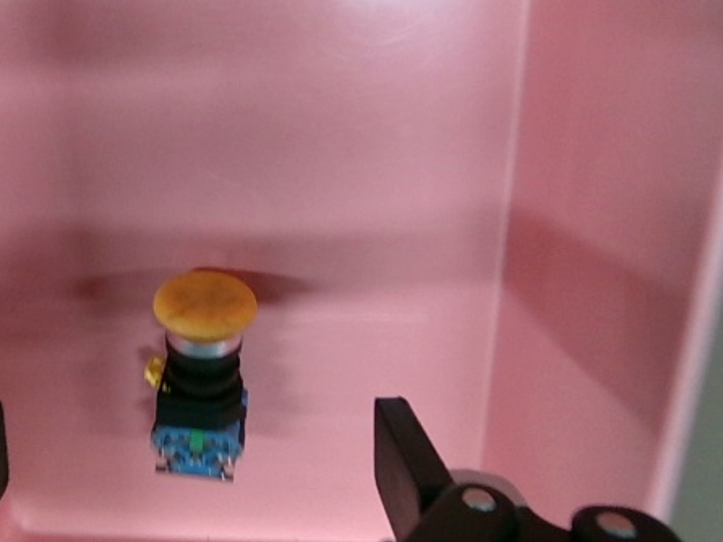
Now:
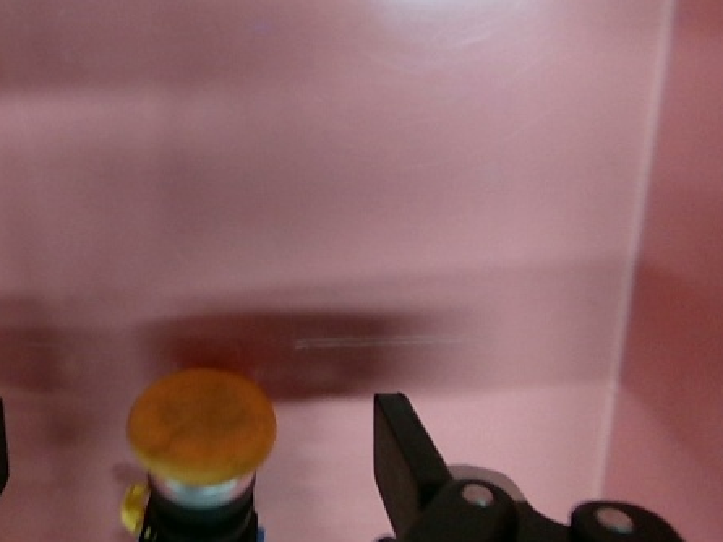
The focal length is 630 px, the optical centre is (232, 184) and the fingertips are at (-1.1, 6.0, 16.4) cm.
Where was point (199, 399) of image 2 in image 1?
[204, 287]
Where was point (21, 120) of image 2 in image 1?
[82, 89]
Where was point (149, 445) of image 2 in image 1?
[167, 313]
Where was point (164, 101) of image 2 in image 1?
[185, 76]
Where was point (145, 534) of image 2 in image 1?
[162, 388]
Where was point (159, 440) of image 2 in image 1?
[175, 311]
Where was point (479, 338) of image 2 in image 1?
[403, 256]
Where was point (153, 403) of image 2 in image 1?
[170, 289]
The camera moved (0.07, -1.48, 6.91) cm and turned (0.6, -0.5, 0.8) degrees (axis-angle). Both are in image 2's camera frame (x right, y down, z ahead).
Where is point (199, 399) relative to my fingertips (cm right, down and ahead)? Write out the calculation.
Match in image 1: (204, 287)
Lens distortion: small
Without the rotation = (204, 287) rotated by (-0.6, 0.5, -0.8) degrees = (211, 294)
Parallax in y = 294 − 399 = -105 px
Pixels from centre = 294 − 184 = 110 px
Depth = (focal length × move down − pixels from centre × move ahead) / parallax = (630 × (-1.48) − 110 × 6.91) / (-105) = (-932.4 − 760.1) / (-105) = -1692.5 / (-105) = 16.1 cm
Right of the camera = (x − centre x) × depth / focal length = (199 − 232) × 16.1 / 630 = -0.8 cm
Down from the camera = (y − centre y) × depth / focal length = (399 − 184) × 16.1 / 630 = 5.5 cm
From the fingertips = (right, down, depth) − fingertips = (-0.8, 5.5, 16.1) − (-1.1, 6.0, 16.4) = (0.3, -0.5, -0.3) cm
Between the fingers? yes
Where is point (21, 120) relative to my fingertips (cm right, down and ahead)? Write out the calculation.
Match in image 1: (82, 89)
Lens distortion: small
Without the rotation = (82, 89) rotated by (-0.6, 0.5, -0.8) degrees = (87, 98)
Parallax in x = 87 − 21 = 66 px
Pixels from centre = 87 − 232 = -145 px
Depth = (focal length × move right − pixels from centre × move ahead) / parallax = (630 × 0.07 − (-145) × 6.91) / 66 = (44.1 − (-1001.95)) / 66 = 1046.05 / 66 = 15.8 cm
Right of the camera = (x − centre x) × depth / focal length = (21 − 232) × 15.8 / 630 = -5.3 cm
Down from the camera = (y − centre y) × depth / focal length = (120 − 184) × 15.8 / 630 = -1.6 cm
From the fingertips = (right, down, depth) − fingertips = (-5.3, -1.6, 15.8) − (-1.1, 6.0, 16.4) = (-4.2, -7.6, -0.6) cm
Between the fingers? no
